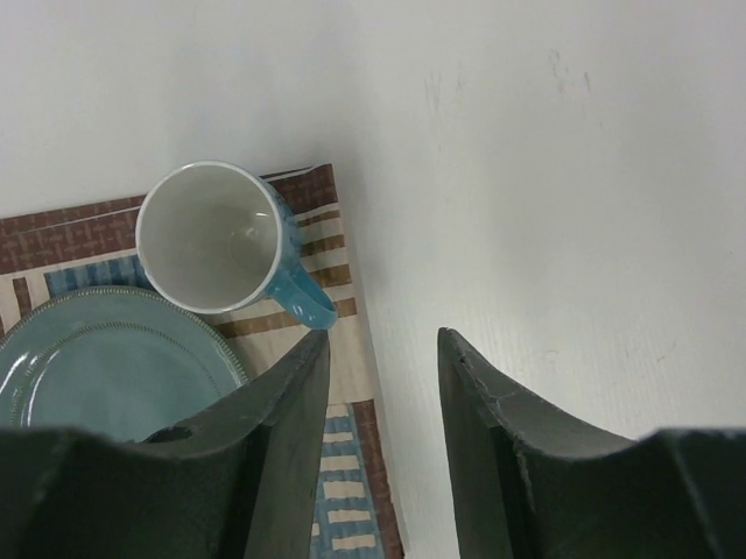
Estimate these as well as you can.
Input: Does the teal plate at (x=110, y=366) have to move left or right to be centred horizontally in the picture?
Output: right
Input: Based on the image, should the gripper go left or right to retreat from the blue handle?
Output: right
